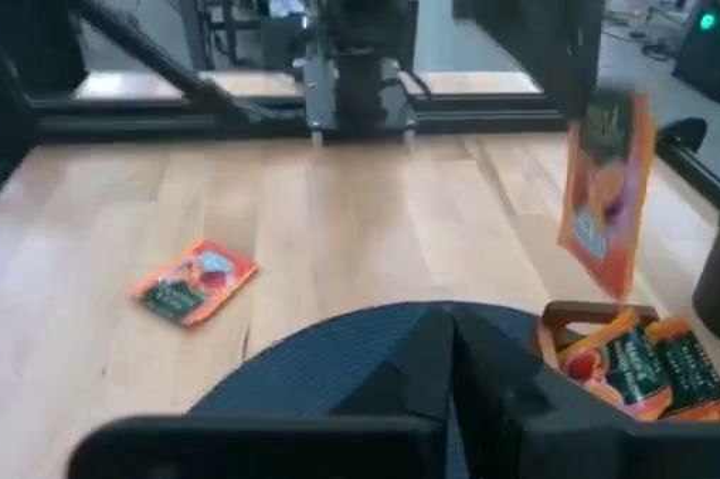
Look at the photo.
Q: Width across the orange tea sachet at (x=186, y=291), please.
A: Around 74 millimetres.
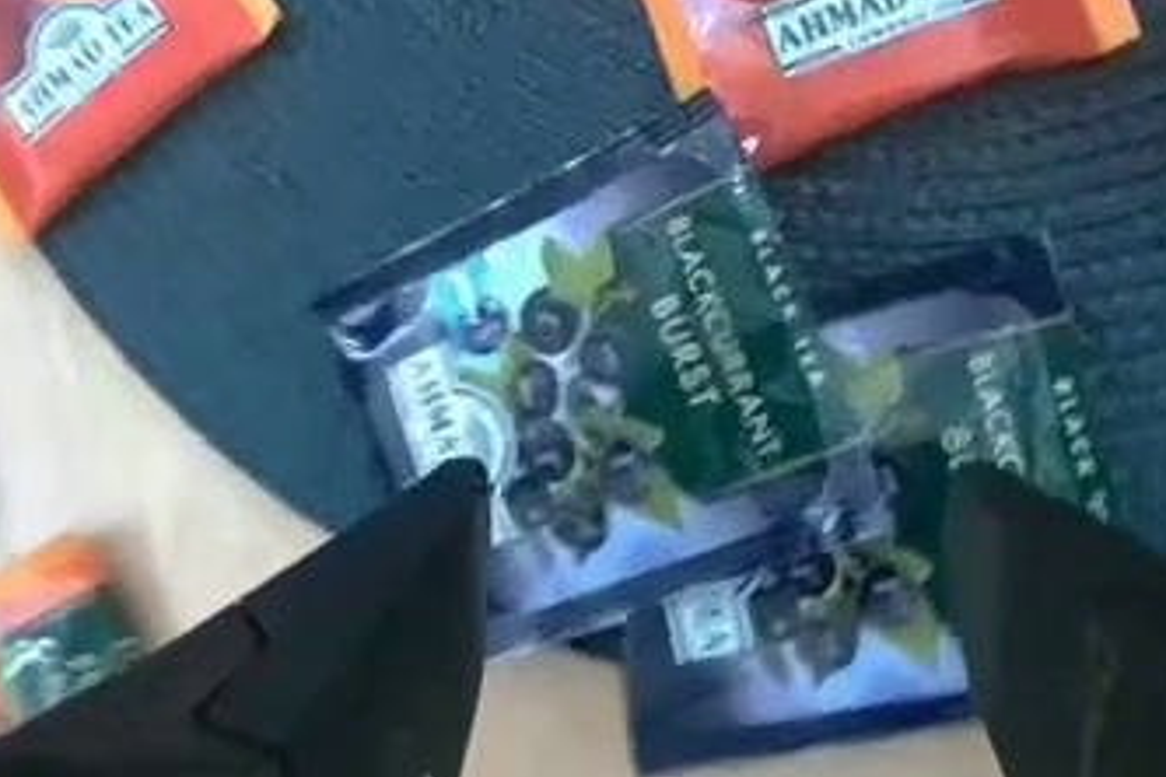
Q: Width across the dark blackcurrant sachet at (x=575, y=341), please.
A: Around 69 millimetres.
